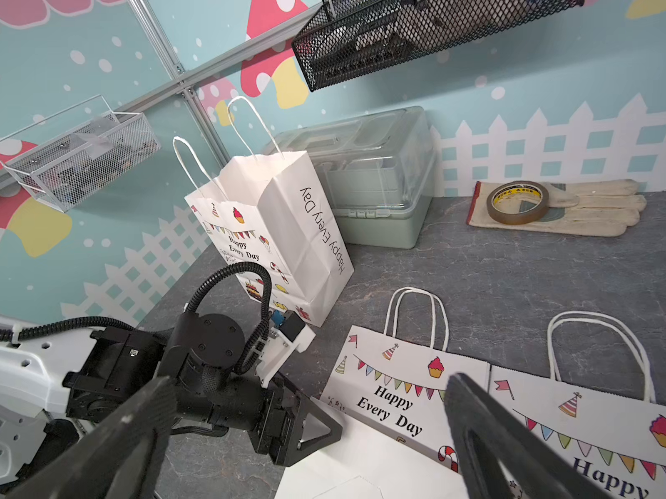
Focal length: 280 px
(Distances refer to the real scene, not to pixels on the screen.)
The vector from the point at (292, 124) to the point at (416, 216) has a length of 438 mm.
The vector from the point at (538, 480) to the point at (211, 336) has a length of 274 mm.
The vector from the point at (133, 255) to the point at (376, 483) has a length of 775 mm.
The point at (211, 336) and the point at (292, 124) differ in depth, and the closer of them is the point at (211, 336).
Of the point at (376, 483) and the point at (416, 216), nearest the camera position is the point at (376, 483).
